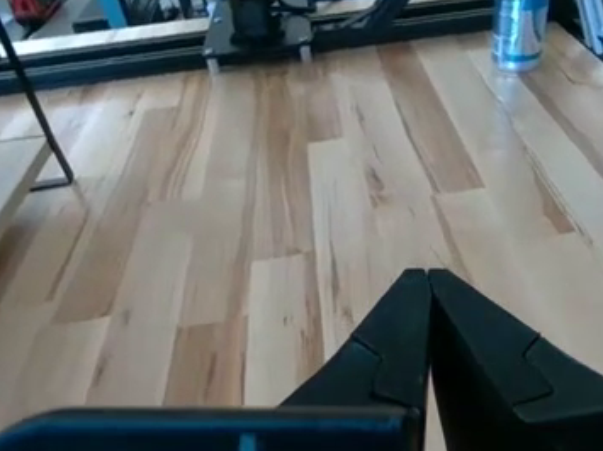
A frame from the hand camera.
Question: Is the point at <72, 170> further away from the camera than the point at <133, 75>? (Y/N)
Answer: N

Question: Please compare the point at <377, 353> and the point at <73, 239> and say which is nearer to the camera.
Answer: That would be the point at <377, 353>.

Question: What depth does the camera see the point at <369, 263> at in millimetres? Roughly is fine.
Answer: Around 363mm.

Question: What's the camera's distance to the point at <257, 14> in millimetres? Roughly is fine.
Answer: Its depth is about 631mm.

Question: Is the point at <408, 33> more distant from the camera than 300mm? (Y/N)
Answer: Y

Question: How far are the point at <73, 239> and the point at <257, 14> from each other in millimetres? Roughly is fine.
Answer: It's about 338mm.

